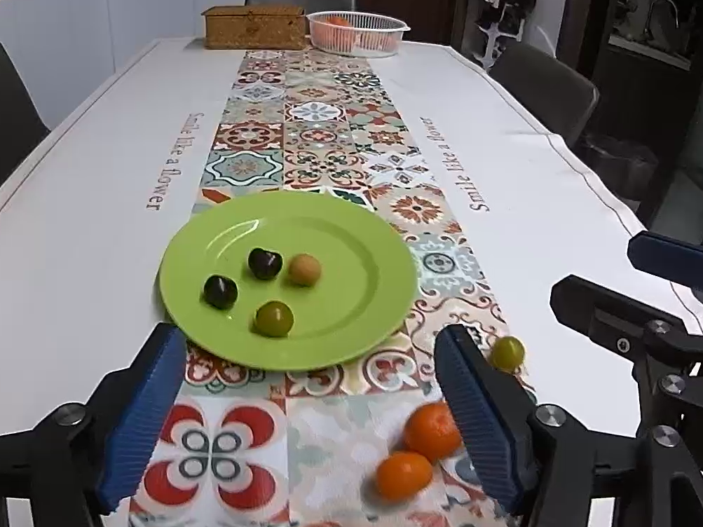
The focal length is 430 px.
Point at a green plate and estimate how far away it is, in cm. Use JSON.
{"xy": [371, 296], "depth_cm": 35.1}
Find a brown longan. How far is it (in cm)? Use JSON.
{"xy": [305, 270], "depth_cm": 35.4}
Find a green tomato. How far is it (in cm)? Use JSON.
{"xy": [273, 319], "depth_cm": 30.9}
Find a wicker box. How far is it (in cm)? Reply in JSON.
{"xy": [254, 26], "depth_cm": 99.2}
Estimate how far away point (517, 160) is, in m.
0.593
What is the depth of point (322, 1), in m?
1.251
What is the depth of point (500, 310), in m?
0.352
